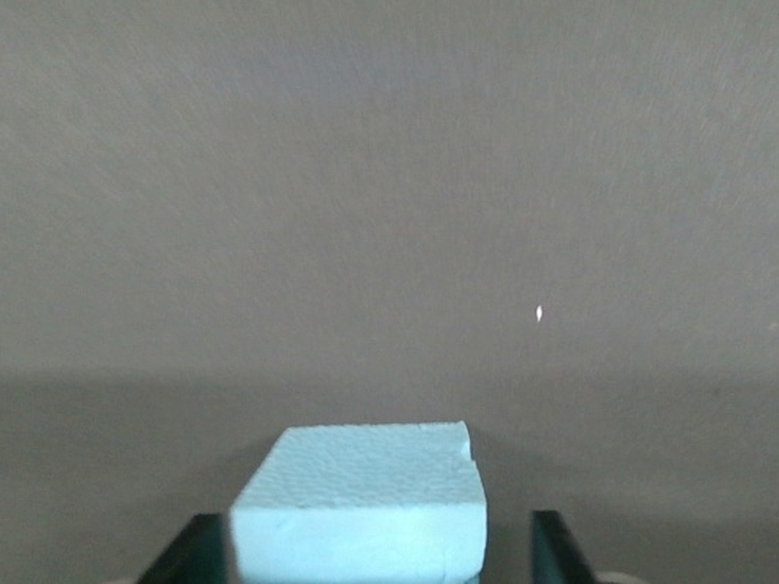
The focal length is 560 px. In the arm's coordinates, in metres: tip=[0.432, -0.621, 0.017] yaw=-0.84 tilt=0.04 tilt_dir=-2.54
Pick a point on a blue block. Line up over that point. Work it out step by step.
Blue block: at (360, 552)
Where the gripper would land: (379, 551)
Error right in the image: about -0.002 m
Error up in the image: about 0.018 m
Image right, in the arm's axes = (cos(yaw), sin(yaw)) = (cos(-0.84), sin(-0.84)) = (0.667, -0.745)
Image up, in the arm's axes = (-sin(yaw), cos(yaw)) = (0.745, 0.667)
Move = error right * image right + error up * image up = -0.002 * (0.667, -0.745) + 0.018 * (0.745, 0.667) = (0.012, 0.013) m
Target = tip + move = (0.432, -0.621) + (0.012, 0.013) = (0.444, -0.608) m
Length of the move = sqrt(0.012^2 + 0.013^2) = 0.018 m
Lined up before the move (within 0.02 m)? 0.018 < 0.02, so yes
